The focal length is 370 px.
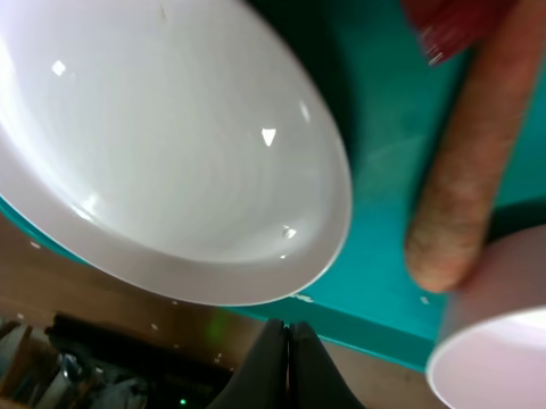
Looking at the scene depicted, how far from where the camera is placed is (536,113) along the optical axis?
0.377 feet

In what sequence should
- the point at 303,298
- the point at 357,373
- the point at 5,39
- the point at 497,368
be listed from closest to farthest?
the point at 5,39 → the point at 497,368 → the point at 303,298 → the point at 357,373

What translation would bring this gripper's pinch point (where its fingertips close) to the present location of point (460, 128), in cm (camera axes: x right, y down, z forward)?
(5.4, -5.7, 1.5)

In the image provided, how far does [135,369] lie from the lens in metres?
0.342

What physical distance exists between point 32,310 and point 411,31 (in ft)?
1.427

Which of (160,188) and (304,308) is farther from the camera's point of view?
(304,308)

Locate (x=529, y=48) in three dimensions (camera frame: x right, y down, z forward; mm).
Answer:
(66, -40, 91)

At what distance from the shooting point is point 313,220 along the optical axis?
6.69 inches

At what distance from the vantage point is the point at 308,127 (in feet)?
0.457

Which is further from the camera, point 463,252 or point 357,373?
point 357,373

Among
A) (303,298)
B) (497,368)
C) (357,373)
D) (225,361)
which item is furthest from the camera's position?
(225,361)

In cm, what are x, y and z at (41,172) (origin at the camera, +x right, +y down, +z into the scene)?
(-12.5, -1.7, 20.4)

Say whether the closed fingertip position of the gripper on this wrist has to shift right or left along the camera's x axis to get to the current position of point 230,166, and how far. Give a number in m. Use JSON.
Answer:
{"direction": "left", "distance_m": 0.023}

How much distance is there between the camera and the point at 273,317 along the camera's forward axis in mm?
233

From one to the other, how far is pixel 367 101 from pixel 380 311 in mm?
134

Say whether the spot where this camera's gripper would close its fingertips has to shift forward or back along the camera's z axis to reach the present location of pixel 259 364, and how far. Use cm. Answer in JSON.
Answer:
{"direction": "back", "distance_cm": 2.7}

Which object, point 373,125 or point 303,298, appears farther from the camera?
point 303,298

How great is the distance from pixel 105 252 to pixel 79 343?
173 millimetres

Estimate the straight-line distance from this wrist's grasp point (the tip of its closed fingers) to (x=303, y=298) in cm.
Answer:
13.6

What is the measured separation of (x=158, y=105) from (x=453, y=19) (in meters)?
0.116

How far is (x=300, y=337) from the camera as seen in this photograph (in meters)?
0.080

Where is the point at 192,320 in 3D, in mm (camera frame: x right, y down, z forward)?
(-63, 93, 296)

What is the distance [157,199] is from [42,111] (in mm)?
66

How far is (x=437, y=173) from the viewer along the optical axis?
4.79 inches

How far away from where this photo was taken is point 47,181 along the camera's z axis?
208mm

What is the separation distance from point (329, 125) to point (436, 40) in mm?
51

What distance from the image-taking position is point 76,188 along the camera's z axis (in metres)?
0.210
